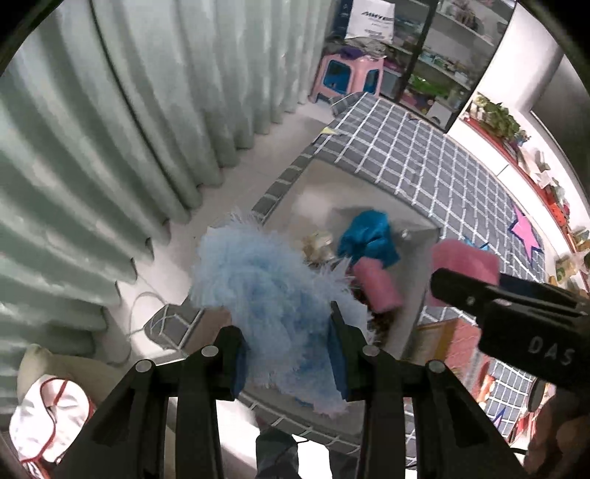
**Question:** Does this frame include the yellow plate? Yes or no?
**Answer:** no

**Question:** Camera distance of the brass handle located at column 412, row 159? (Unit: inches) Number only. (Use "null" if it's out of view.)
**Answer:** null

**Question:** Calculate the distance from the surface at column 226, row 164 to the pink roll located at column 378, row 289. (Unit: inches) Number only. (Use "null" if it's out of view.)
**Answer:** 38.8

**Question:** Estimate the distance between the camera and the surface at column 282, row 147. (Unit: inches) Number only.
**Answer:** 43.7

